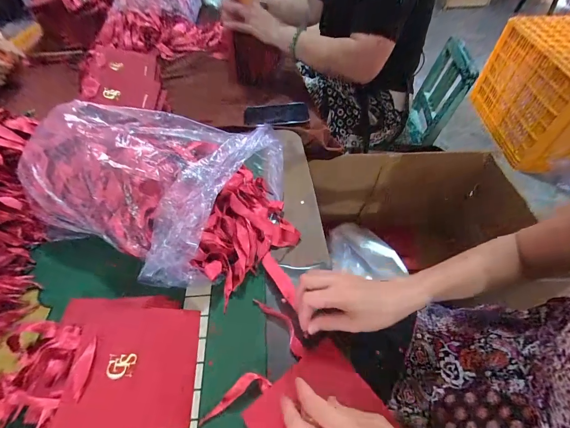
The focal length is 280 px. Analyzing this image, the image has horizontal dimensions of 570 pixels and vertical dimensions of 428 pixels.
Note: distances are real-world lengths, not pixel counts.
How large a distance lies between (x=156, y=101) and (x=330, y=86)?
49.4 centimetres

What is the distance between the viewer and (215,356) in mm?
381

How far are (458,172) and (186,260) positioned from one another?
0.718 m

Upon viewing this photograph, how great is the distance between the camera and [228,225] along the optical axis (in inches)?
16.96

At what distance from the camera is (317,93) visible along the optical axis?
0.821 metres

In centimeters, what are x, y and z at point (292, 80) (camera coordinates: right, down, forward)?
(2.2, -41.3, 86.0)

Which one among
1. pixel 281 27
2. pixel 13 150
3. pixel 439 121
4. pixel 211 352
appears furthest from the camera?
pixel 439 121

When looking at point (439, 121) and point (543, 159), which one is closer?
point (439, 121)

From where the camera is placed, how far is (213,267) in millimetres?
407

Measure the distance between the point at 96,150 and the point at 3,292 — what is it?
25.0 centimetres

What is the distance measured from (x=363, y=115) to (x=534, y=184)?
0.931 m

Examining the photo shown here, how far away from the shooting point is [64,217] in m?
0.432

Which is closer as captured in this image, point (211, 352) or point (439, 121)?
point (211, 352)

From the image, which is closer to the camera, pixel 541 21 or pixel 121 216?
pixel 121 216

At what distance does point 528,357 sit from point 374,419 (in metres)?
0.210

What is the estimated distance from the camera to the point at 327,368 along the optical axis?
1.159 feet

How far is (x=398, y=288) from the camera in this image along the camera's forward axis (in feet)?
1.134

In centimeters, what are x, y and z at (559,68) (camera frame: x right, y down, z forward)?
(105.9, -56.0, 106.8)

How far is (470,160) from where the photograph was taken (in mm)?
713

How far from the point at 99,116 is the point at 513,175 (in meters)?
1.490

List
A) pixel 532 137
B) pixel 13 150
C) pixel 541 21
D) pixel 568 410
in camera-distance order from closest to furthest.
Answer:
1. pixel 568 410
2. pixel 13 150
3. pixel 532 137
4. pixel 541 21

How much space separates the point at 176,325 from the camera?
38.6 centimetres

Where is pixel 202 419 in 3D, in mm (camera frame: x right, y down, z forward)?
(-99, 246, 333)
